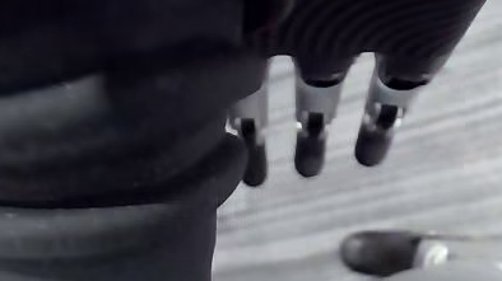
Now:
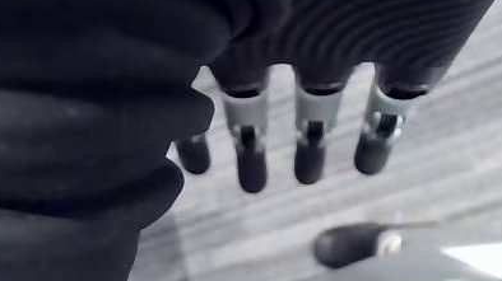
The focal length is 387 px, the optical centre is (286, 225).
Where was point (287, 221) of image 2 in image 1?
[316, 227]
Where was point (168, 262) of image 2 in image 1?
hidden
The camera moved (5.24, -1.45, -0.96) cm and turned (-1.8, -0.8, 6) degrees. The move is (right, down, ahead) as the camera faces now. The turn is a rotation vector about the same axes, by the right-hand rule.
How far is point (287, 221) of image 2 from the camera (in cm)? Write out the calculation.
Match in image 1: (316, 227)
Lens distortion: small
With the camera's turn undone = (316, 227) rotated by (1.8, 0.8, -6) degrees = (321, 211)
Disparity in x = 321 - 287 = 34 px
Pixels from centre = 321 - 286 = 35 px
Depth = (focal length * move right - pixels from centre * move ahead) / disparity = (387 * 5.24 - 35 * (-0.96)) / 34 = (2027.88 - (-33.6)) / 34 = 2061.48 / 34 = 60.6 cm
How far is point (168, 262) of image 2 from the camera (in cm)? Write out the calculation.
Match in image 1: hidden, so can't triangulate
Depth by eye ≈ 66.0 cm
